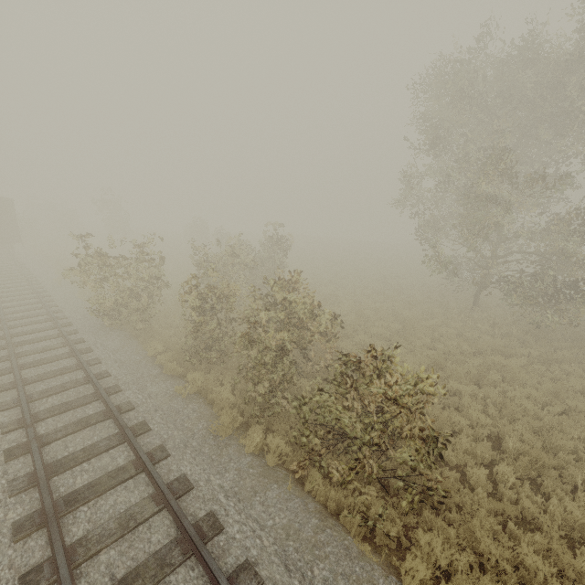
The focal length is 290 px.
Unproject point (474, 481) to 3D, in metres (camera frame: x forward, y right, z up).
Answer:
(6.56, 4.09, -4.23)

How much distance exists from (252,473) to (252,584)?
205 centimetres

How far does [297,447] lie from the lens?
738cm

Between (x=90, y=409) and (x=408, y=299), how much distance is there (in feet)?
59.9

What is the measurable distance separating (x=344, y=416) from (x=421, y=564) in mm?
2444

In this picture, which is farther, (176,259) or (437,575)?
(176,259)

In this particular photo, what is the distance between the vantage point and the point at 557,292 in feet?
43.8

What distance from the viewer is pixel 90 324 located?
42.7 feet

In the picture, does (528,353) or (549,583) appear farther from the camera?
(528,353)

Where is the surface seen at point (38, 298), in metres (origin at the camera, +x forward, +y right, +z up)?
(15.30, -13.27, -0.31)

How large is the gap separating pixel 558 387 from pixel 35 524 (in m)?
14.3

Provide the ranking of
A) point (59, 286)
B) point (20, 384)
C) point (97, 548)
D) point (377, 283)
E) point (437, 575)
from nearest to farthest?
1. point (97, 548)
2. point (437, 575)
3. point (20, 384)
4. point (59, 286)
5. point (377, 283)

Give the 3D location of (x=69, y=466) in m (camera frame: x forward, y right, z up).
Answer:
(5.92, -4.52, -3.53)

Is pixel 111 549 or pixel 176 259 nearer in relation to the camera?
pixel 111 549

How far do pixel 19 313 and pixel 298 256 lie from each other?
25.9 m

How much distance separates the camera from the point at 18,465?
19.5 ft

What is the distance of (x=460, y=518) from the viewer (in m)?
5.56

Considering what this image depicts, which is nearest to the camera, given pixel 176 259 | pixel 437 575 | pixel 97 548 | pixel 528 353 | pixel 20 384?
pixel 97 548

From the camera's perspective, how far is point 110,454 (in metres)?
6.31

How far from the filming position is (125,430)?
22.0 feet

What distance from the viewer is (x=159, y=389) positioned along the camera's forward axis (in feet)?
28.9

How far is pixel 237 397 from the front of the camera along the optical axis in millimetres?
8766
